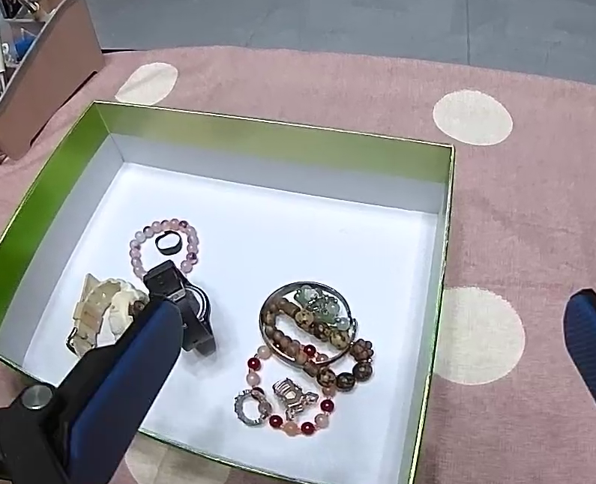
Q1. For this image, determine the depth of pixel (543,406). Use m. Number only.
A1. 0.245

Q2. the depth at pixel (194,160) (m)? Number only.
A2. 0.353

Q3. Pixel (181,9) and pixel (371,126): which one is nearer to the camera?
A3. pixel (371,126)

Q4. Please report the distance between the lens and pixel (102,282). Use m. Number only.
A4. 0.328

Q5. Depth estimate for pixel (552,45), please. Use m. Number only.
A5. 1.116

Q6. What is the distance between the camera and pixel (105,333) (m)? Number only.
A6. 0.306

